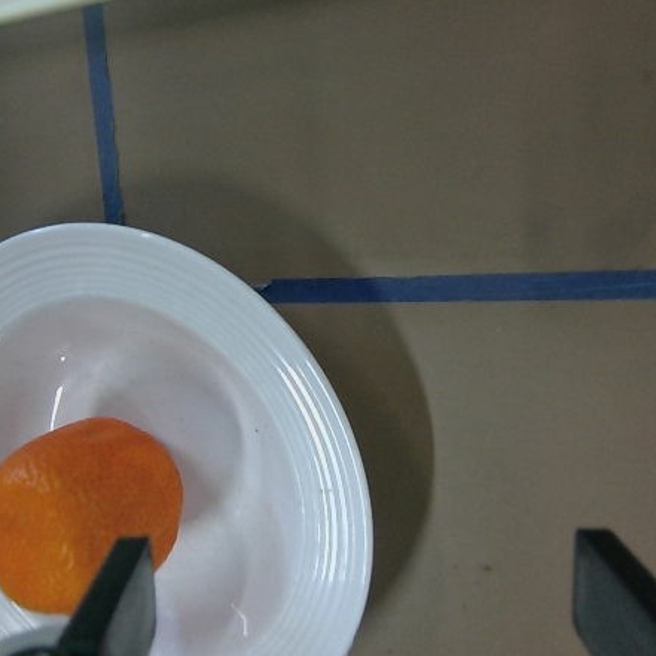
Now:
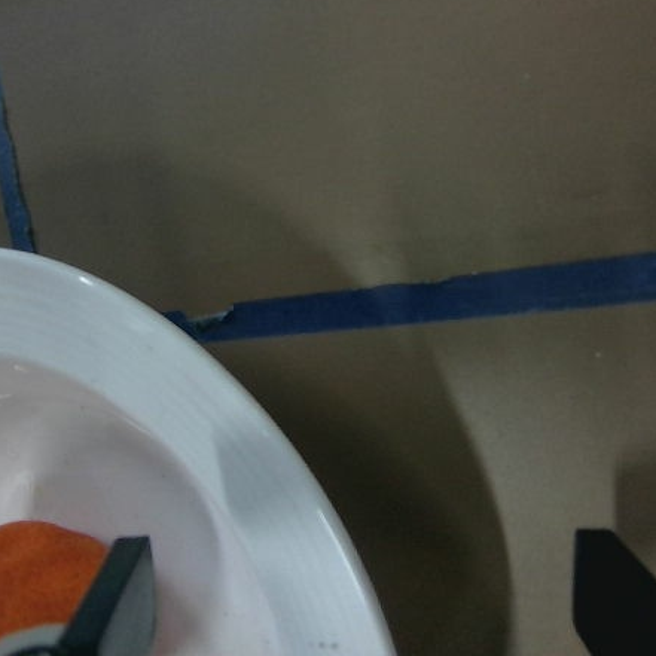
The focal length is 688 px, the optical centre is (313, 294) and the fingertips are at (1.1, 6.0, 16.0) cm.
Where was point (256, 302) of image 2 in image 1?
[288, 280]
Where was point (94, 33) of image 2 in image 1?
[191, 88]
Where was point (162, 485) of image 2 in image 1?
[207, 397]
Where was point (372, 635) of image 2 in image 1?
[358, 484]
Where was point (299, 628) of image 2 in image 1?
[308, 483]
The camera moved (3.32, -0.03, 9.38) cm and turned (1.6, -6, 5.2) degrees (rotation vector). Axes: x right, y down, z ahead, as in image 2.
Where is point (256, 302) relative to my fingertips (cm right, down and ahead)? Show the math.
Match in image 1: (288, 280)
Lens distortion: small
Without the rotation = (288, 280) rotated by (-1.6, 6, -5.2) degrees = (360, 298)
Parallax in x = 360 - 256 = 104 px
Pixels from centre = 360 - 313 = 47 px
Depth = (focal length · move right - pixels from centre · move ahead) / parallax = (688 · 3.32 - 47 · 9.38) / 104 = (2284.16 - 440.86) / 104 = 1843.3 / 104 = 17.7 cm
Right of the camera = (x - centre x) · depth / focal length = (256 - 313) · 17.7 / 688 = -1.5 cm
Down from the camera = (y - centre y) · depth / focal length = (302 - 294) · 17.7 / 688 = 0.2 cm
From the fingertips = (right, down, depth) - fingertips = (-1.5, 0.2, 17.7) - (1.1, 6.0, 16.0) = (-2.6, -5.8, 1.7) cm
Would closing now pinch that exact spot? no
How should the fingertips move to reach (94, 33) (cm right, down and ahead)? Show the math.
Match in image 1: (191, 88)
Lens distortion: small
Without the rotation = (191, 88) rotated by (-1.6, 6, -5.2) degrees = (248, 120)
Parallax in x = 248 - 94 = 154 px
Pixels from centre = 248 - 313 = -65 px
Depth = (focal length · move right - pixels from centre · move ahead) / parallax = (688 · 3.32 - (-65) · 9.38) / 154 = (2284.16 - (-609.7)) / 154 = 2893.86 / 154 = 18.8 cm
Right of the camera = (x - centre x) · depth / focal length = (94 - 313) · 18.8 / 688 = -6.0 cm
Down from the camera = (y - centre y) · depth / focal length = (33 - 294) · 18.8 / 688 = -7.1 cm
From the fingertips = (right, down, depth) - fingertips = (-6.0, -7.1, 18.8) - (1.1, 6.0, 16.0) = (-7.1, -13.1, 2.8) cm
Would closing now pinch that exact spot? no
